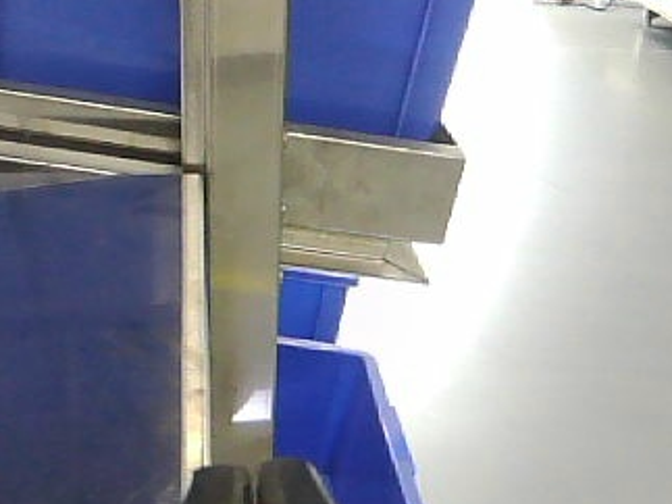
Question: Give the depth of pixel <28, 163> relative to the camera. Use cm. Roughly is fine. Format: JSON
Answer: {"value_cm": 65}

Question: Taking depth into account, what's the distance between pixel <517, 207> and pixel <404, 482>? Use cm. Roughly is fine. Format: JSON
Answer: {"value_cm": 173}

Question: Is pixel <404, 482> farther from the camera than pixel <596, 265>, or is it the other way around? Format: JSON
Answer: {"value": "pixel <596, 265>"}

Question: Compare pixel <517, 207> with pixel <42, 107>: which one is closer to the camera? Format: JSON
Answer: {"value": "pixel <42, 107>"}

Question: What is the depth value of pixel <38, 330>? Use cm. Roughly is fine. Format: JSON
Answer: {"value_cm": 46}

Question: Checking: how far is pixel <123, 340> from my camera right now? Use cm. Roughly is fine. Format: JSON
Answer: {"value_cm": 46}

